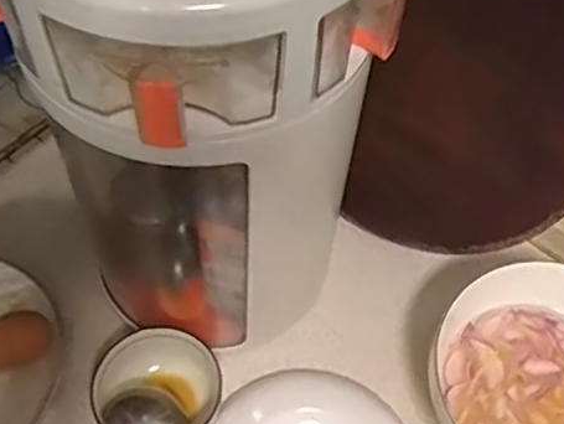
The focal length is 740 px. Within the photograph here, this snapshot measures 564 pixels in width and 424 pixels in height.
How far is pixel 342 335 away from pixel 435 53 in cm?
27.4

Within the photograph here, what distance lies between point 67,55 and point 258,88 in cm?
10.1

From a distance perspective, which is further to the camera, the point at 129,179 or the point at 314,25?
the point at 129,179

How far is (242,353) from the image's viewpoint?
2.240ft

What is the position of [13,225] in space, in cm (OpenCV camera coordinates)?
(-25.7, 1.3, 71.6)

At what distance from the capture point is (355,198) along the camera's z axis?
699 mm

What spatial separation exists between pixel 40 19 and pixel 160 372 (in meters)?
0.359

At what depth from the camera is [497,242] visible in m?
0.635

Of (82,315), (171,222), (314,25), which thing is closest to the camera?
(314,25)

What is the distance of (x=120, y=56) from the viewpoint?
370 millimetres

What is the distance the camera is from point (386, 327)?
28.08 inches

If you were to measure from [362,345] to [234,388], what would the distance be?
12.8cm

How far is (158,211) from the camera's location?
621 mm

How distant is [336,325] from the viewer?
71.0 cm

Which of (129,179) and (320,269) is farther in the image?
(320,269)

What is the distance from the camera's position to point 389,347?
2.303 feet

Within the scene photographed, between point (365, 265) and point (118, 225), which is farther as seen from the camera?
point (365, 265)

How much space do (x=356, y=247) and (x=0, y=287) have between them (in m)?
0.335

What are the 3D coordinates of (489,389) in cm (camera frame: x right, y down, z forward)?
(18.1, 15.5, 64.4)

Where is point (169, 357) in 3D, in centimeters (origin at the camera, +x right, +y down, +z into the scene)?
(-9.8, 12.7, 65.0)

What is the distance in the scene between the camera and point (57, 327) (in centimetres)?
59.5

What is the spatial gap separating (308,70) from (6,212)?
16.82 inches

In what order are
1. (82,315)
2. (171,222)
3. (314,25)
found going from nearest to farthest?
(314,25) < (171,222) < (82,315)
